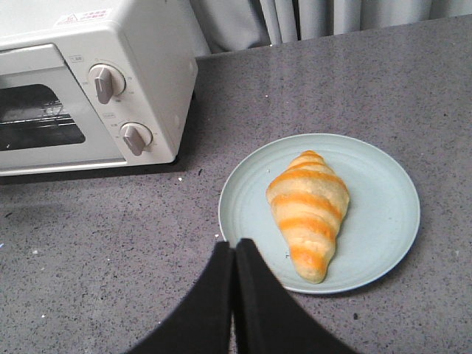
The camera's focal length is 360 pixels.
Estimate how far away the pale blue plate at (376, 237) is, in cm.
39.2
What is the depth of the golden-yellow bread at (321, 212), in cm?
36.5
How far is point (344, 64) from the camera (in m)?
0.570
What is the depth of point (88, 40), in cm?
34.2
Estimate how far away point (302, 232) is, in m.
0.339
